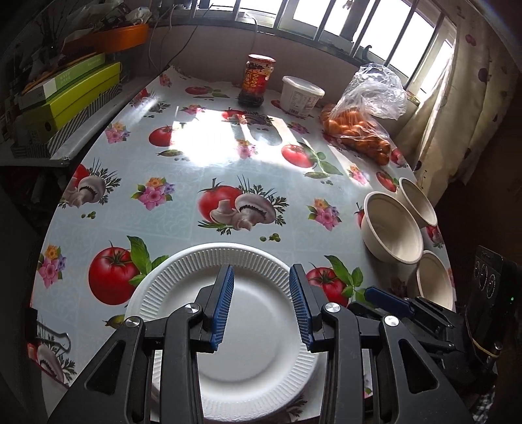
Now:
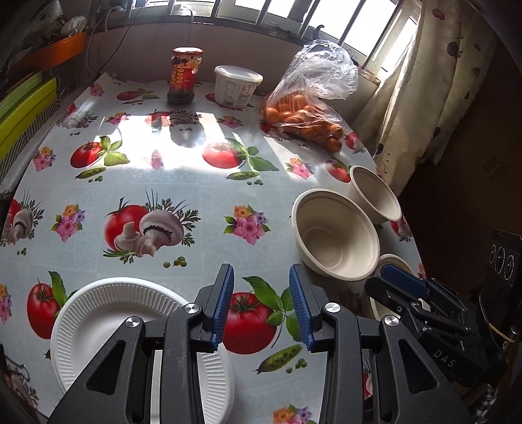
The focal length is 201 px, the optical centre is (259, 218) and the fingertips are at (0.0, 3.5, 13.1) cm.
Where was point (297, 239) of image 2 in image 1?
[370, 228]
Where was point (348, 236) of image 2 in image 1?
[398, 233]
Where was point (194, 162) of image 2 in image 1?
[276, 158]
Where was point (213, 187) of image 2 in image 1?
[295, 181]
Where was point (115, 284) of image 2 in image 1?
[223, 248]
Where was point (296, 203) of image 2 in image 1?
[366, 200]
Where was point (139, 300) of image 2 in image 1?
[246, 265]
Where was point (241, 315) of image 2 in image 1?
[323, 285]
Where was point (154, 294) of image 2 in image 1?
[262, 259]
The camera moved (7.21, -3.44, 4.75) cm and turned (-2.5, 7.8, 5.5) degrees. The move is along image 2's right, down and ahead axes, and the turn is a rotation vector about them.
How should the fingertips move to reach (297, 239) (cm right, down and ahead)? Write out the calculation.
Same point in image 1: (370, 228)
Lens distortion: too large to triangulate
Estimated depth: about 20.5 cm
Right of the camera = (x - centre x) * depth / focal length = (297 - 259) * 20.5 / 201 = 3.9 cm
Down from the camera = (y - centre y) * depth / focal length = (239 - 218) * 20.5 / 201 = 2.1 cm
Offset = (right, down, depth) - fingertips = (3.9, 2.1, 20.5) - (0.0, 3.5, 13.1) = (3.9, -1.4, 7.4) cm
Between the fingers? no
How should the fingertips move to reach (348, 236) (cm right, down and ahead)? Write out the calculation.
Same point in image 1: (398, 233)
Lens distortion: noticeable, but triangulation still works here
With the camera's turn undone = (398, 233) rotated by (2.5, -7.8, -5.5) degrees = (361, 212)
Parallax in y = 212 - 236 = -24 px
Pixels from centre = 212 - 218 = -6 px
Depth = (focal length * move down - pixels from centre * move ahead) / parallax = (201 * (-3.44) - (-6) * 4.75) / (-24) = (-691.44 - (-28.5)) / (-24) = -662.94 / (-24) = 27.6 cm
Right of the camera: about 13.1 cm
Down from the camera: about 2.6 cm
Offset = (right, down, depth) - fingertips = (13.1, 2.6, 27.6) - (0.0, 3.5, 13.1) = (13.1, -0.9, 14.5) cm
Between the fingers? no
